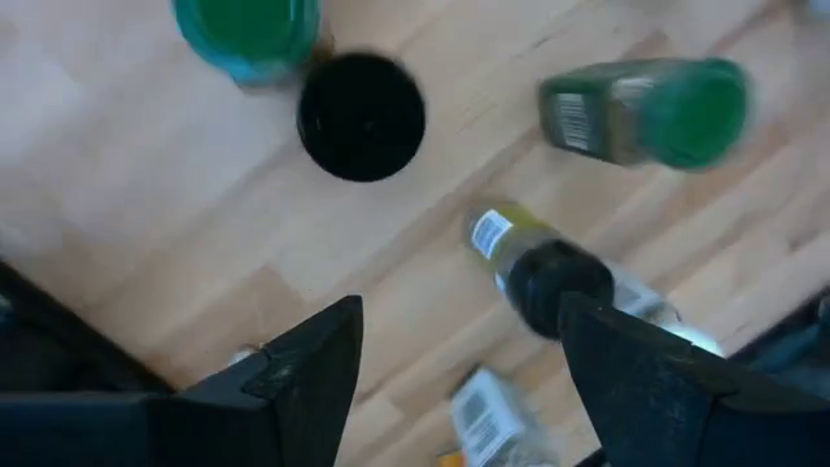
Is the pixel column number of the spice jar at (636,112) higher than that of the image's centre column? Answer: Yes.
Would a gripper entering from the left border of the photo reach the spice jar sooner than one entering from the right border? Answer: No.
